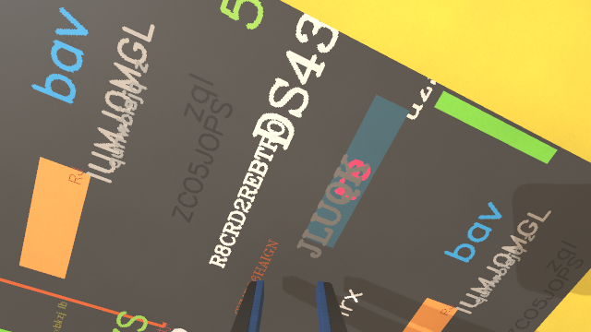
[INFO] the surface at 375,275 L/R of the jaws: right
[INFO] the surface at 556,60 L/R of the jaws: right
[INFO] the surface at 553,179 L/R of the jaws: right
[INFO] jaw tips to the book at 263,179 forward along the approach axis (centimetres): 0.8
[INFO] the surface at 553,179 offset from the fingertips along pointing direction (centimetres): 1.2
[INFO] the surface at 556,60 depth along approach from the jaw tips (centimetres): 2.7
